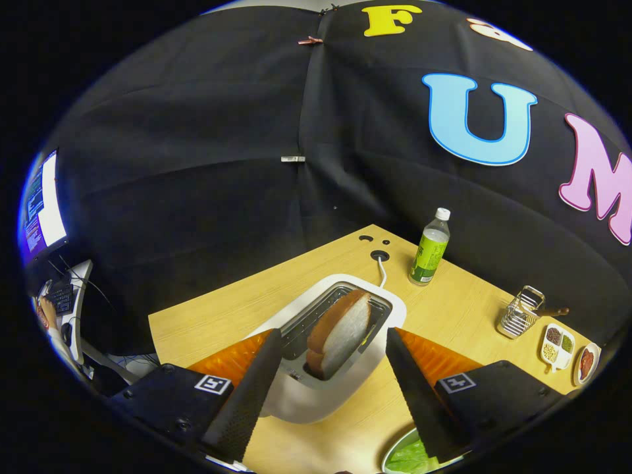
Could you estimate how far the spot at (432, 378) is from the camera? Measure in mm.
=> It's about 66 mm away.
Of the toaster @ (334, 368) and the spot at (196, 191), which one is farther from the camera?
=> The spot at (196, 191).
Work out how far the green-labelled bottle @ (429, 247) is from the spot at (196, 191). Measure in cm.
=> It comes to 70 cm.
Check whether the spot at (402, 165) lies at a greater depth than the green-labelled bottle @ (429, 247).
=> Yep.
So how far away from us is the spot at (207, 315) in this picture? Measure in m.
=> Somewhere near 0.38 m.
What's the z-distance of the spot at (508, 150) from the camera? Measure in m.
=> Roughly 0.33 m from the viewpoint.
